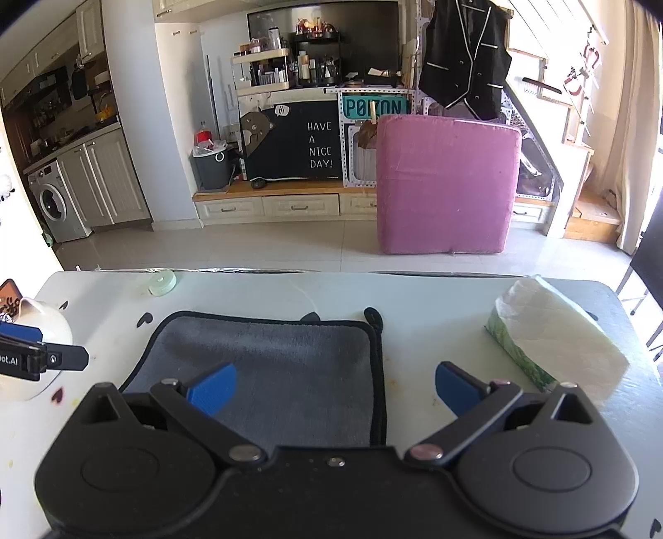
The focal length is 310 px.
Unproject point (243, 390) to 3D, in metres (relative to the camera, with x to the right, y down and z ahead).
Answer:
(-0.102, 0.110, 0.307)

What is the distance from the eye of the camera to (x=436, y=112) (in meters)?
1.362

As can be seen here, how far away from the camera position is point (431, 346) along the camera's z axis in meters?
0.352

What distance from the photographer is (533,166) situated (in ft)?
4.965

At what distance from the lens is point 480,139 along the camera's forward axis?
1268 millimetres

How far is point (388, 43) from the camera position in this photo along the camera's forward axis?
58.71 inches

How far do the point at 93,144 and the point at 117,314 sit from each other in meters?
2.159

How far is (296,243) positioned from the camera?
1804 mm

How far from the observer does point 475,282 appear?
1.394 ft

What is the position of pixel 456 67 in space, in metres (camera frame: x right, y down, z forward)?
(0.579, -1.084, 1.145)

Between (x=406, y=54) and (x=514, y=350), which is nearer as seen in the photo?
(x=514, y=350)

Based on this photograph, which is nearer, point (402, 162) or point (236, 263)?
point (402, 162)

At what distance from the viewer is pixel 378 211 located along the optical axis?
1582 millimetres

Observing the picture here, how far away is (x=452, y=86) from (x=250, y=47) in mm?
1144

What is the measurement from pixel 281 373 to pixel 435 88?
155.1 centimetres

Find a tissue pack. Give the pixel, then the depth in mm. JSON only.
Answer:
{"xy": [555, 332], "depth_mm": 263}

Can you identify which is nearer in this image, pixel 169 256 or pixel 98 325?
pixel 98 325

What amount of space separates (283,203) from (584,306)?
1749 millimetres
